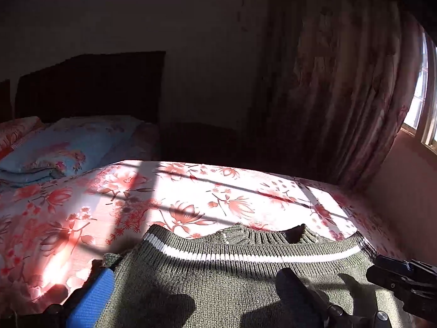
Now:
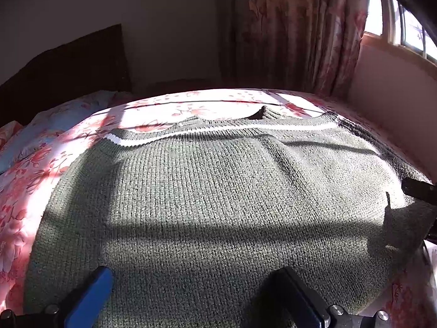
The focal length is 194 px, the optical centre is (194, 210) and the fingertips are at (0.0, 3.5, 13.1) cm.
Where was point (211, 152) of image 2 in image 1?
[258, 300]
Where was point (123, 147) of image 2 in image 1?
[165, 258]
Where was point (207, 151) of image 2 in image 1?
[254, 297]
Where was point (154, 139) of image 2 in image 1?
[200, 257]
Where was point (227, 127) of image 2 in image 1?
[271, 257]
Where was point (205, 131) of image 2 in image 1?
[252, 261]
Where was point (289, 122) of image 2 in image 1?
[322, 249]
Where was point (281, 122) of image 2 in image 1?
[316, 250]
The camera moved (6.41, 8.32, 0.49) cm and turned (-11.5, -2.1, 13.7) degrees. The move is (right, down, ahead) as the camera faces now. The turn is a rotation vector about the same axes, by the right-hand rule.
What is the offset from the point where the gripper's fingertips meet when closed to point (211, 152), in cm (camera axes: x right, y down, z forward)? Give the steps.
In image 1: (258, 300)
Lens distortion: too large to triangulate
Depth by eye ≈ 16.1 cm
Right of the camera ≈ 1.5 cm
Down from the camera ≈ -5.0 cm
From the fingertips = (right, down, depth) − fingertips = (1.5, -5.0, 16.1) − (0.0, 3.5, 13.1) = (1.5, -8.5, 3.0) cm
Between the fingers? no
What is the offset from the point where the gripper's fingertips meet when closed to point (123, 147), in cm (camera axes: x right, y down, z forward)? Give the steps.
In image 1: (165, 258)
Lens distortion: too large to triangulate
Depth by eye ≈ 19.0 cm
Right of the camera ≈ -7.6 cm
Down from the camera ≈ -6.7 cm
From the fingertips = (right, down, depth) − fingertips = (-7.6, -6.7, 19.0) − (0.0, 3.5, 13.1) = (-7.6, -10.2, 5.9) cm
Between the fingers? no
